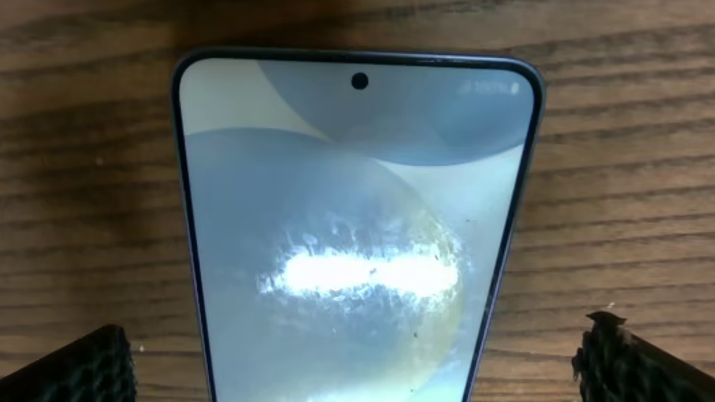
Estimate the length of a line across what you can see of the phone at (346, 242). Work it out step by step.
Physical size ≈ 7.5 cm
Opposite edges: (189, 242), (509, 242)
Apparent size = 509 - 189 = 320 px
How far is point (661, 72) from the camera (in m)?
0.095
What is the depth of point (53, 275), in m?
0.114
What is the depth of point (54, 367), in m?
0.074
